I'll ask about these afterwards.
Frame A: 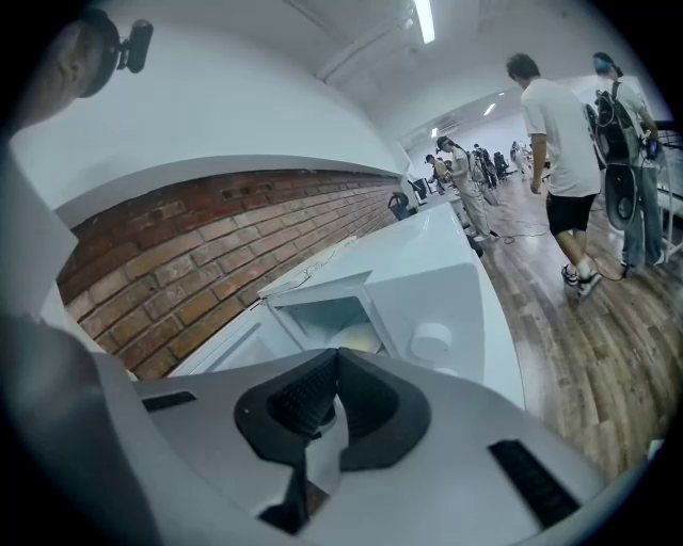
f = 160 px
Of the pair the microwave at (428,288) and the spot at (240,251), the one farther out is the spot at (240,251).
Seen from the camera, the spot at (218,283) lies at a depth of 16.2 in.
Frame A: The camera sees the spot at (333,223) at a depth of 36.0 in.
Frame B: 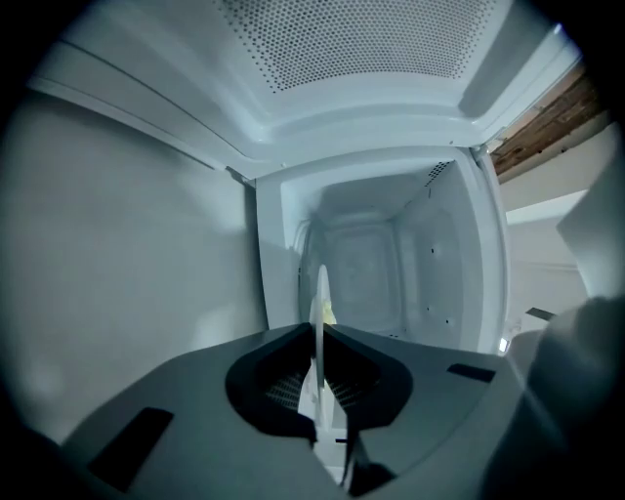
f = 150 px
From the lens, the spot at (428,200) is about 7.0 in away.
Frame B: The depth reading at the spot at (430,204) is 6.9 in.
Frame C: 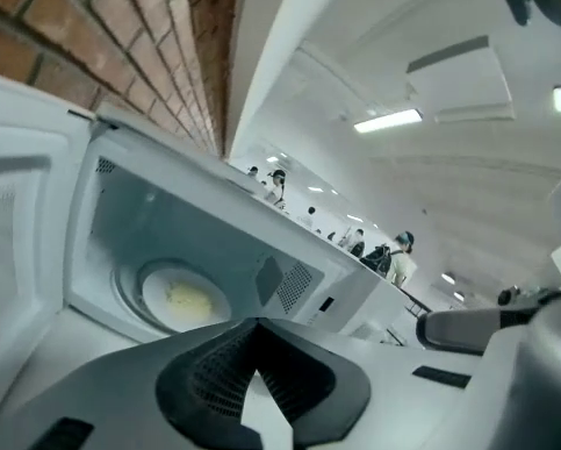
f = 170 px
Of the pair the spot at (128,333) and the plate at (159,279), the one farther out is the plate at (159,279).
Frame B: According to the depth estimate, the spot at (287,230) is 5.8 in from the camera.
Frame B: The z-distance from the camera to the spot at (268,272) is 5.7 in.
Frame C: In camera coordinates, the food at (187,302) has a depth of 10.0 in.
